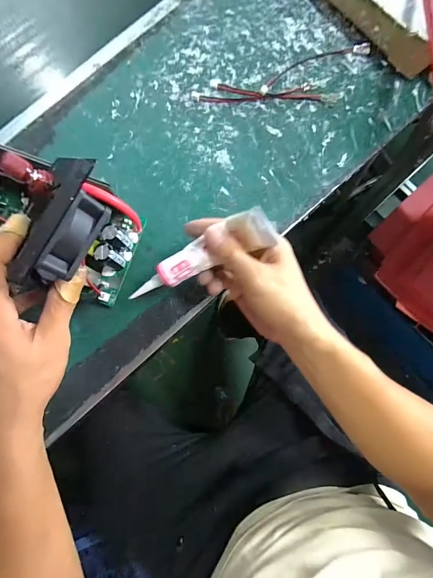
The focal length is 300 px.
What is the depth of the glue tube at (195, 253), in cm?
25.7
